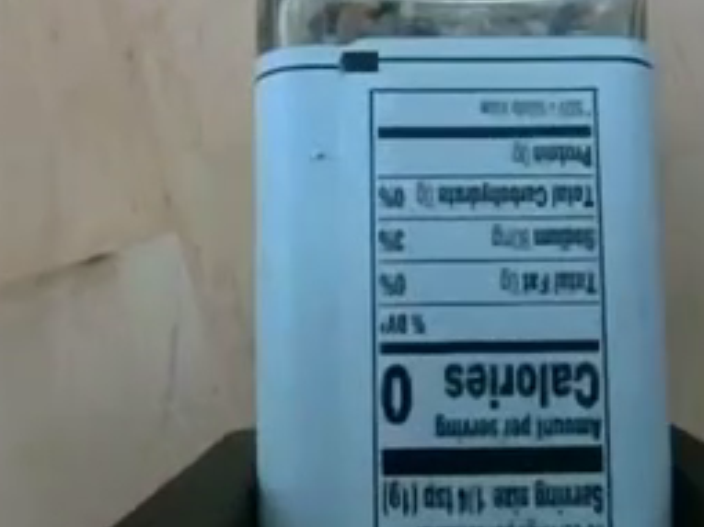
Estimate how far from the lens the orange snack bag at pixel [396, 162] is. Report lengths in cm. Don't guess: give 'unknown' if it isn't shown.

unknown

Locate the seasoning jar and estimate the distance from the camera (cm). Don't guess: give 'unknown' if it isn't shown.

[456, 357], 8.5 cm

